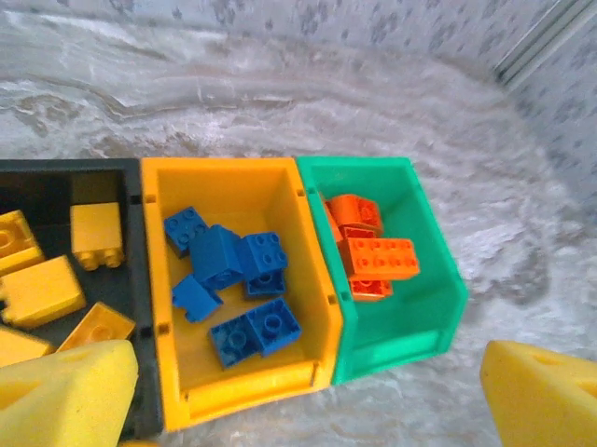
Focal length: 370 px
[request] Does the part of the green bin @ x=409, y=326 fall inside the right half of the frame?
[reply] yes
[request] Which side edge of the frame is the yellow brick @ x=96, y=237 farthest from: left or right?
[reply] right
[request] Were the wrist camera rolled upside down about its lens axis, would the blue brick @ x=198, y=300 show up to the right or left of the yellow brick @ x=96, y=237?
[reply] left
